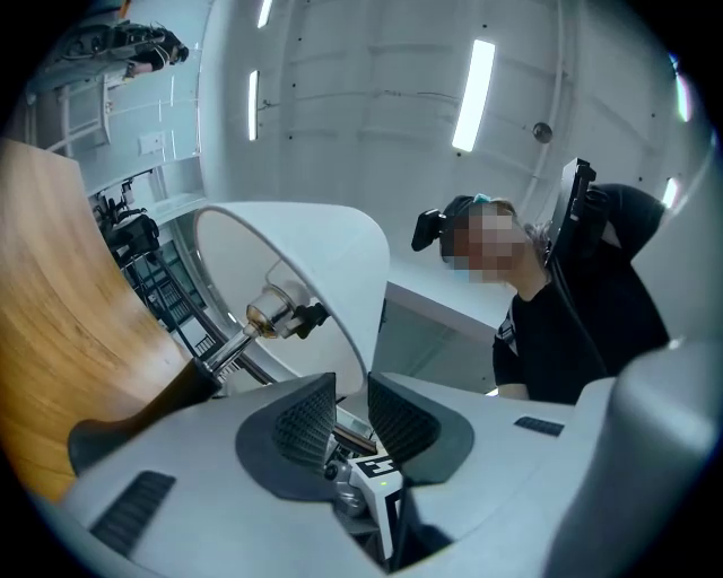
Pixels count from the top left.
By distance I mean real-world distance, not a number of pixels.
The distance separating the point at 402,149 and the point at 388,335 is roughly 3.3 m.
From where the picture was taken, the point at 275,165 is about 2.7 m away.
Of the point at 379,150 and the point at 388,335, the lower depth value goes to the point at 379,150.
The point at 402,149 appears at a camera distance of 1.9 m.
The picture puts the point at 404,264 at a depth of 2.4 m.
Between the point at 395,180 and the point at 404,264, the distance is 1.2 m.
